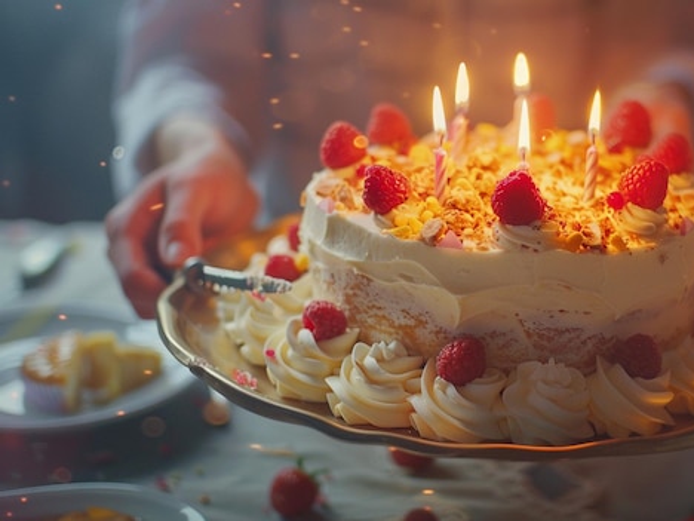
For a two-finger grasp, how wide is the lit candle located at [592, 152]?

Approximately 0.6 cm.

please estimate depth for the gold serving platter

Approximately 75.8 cm.

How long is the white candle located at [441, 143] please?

Approximately 6.1 cm.

